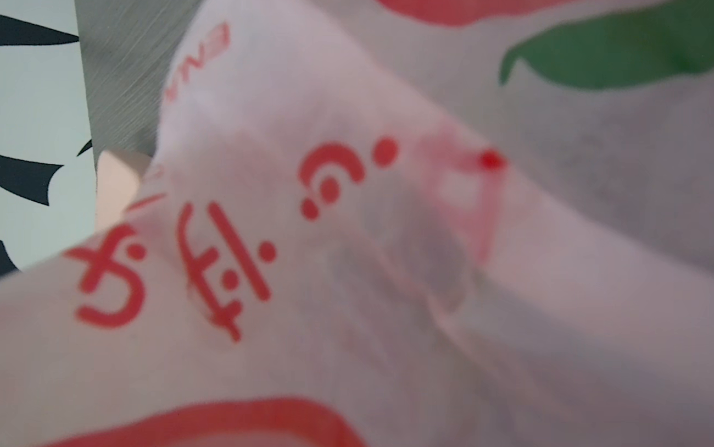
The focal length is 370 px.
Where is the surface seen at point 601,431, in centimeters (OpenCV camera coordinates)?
(6.5, 5.2, 9.6)

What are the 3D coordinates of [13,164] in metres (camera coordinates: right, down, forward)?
(-0.346, -0.056, 0.386)

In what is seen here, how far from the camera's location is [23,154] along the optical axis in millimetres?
394

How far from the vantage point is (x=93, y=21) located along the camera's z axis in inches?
13.83

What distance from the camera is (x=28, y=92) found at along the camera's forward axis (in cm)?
40.3

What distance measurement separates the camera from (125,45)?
0.309 m

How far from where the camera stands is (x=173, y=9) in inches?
9.96

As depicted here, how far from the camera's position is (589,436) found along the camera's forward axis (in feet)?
0.319

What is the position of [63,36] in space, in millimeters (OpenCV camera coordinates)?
(-331, -199, 433)

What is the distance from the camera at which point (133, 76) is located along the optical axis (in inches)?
11.94

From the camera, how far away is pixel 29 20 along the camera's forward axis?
1.352 ft

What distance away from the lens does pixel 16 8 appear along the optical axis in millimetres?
404
